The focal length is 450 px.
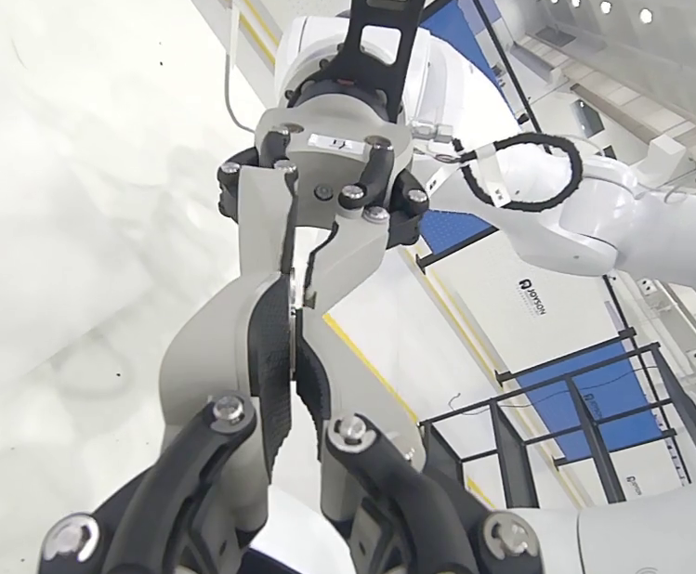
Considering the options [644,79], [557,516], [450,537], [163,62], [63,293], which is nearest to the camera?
[450,537]

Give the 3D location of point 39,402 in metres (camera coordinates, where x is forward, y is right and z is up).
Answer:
(0.194, -0.148, -0.055)

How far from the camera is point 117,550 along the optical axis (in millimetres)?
61

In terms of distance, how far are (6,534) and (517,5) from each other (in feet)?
24.859

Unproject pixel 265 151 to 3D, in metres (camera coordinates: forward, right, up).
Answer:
(0.188, -0.035, 0.057)

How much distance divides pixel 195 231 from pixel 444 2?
269.9 cm

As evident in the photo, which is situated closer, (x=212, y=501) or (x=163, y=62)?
(x=212, y=501)

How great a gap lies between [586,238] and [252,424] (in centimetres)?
34.0

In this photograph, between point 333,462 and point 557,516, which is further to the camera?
point 557,516

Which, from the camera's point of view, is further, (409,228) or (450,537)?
(409,228)

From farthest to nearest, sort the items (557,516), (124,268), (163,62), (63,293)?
(163,62) → (557,516) → (124,268) → (63,293)

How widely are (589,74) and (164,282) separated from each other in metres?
7.094

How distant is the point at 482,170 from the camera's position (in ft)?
0.912

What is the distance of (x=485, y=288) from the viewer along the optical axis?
161.55 inches

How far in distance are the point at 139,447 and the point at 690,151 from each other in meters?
6.567

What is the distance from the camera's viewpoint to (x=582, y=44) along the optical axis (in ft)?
20.363

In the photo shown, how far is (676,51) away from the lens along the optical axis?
5.437m

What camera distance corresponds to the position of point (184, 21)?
50.1 centimetres

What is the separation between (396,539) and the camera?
0.233 ft

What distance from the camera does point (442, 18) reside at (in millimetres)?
2563

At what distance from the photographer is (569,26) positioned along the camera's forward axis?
247.14 inches

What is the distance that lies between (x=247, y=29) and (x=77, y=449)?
3.096 metres

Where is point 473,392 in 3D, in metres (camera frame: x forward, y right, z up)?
(3.848, 1.070, -0.902)
